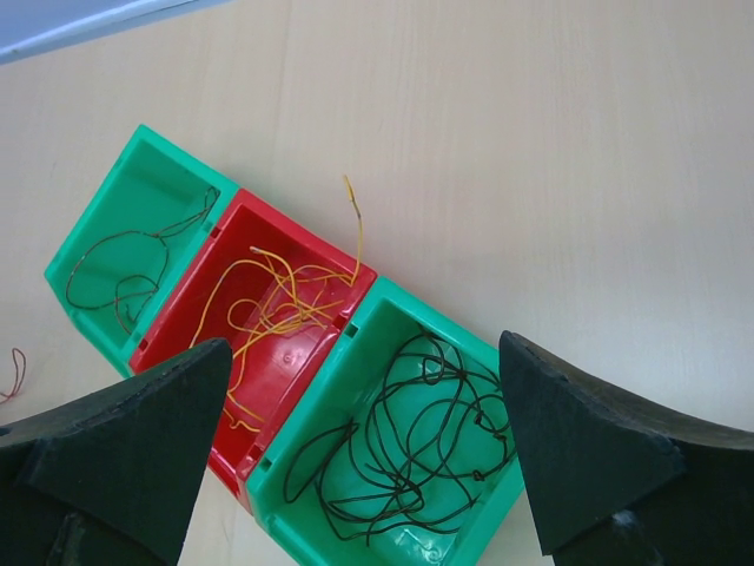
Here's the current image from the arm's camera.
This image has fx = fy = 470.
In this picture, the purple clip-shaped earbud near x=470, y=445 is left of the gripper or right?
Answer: purple clip-shaped earbud not found
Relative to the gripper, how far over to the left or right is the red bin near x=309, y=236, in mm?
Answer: left 37 mm
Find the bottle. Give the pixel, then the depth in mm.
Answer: not in view
